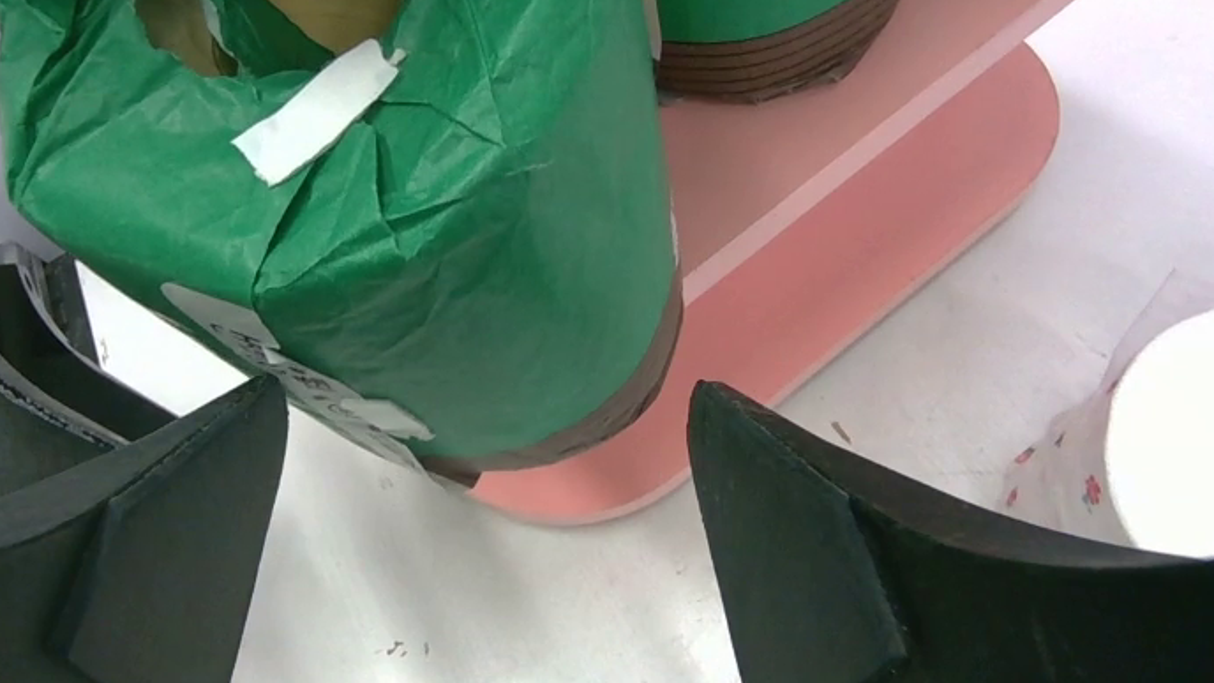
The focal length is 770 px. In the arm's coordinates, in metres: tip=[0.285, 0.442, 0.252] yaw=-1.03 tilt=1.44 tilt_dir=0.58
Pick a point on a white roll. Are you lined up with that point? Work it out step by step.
White roll: at (1131, 480)
Where the gripper would land if lowered straight down: (485, 398)
Gap right in the image ≈ 0.169 m
Gap up in the image ≈ 0.013 m (measured in the arm's xy plane; from this camera angle, the point appears below the landing spot)
Image right, in the arm's axes = (cos(yaw), sin(yaw)) = (cos(-1.03), sin(-1.03)) = (0.515, -0.857)
Image up, in the arm's axes = (-sin(yaw), cos(yaw)) = (0.857, 0.515)
Move = gap right * image right + gap up * image up = 0.169 * (0.515, -0.857) + 0.013 * (0.857, 0.515) = (0.098, -0.138) m
New position = tip + move = (0.285, 0.442) + (0.098, -0.138) = (0.383, 0.304) m
Distance to move = sqrt(0.098^2 + (-0.138)^2) = 0.169 m
Lined up (within 0.02 m)? 0.169 >= 0.02, so no
